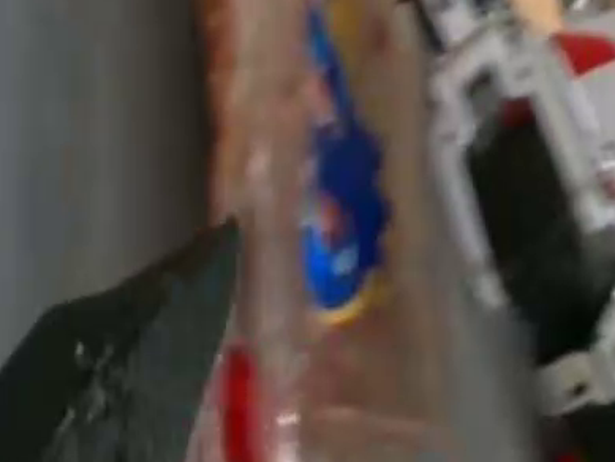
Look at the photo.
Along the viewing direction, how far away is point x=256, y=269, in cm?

About 16.5 cm

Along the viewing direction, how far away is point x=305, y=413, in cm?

About 16.2 cm

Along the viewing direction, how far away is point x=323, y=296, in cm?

About 18.0 cm

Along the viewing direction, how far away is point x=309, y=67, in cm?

About 19.6 cm

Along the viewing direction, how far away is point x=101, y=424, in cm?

About 9.2 cm

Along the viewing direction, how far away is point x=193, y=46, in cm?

About 22.5 cm

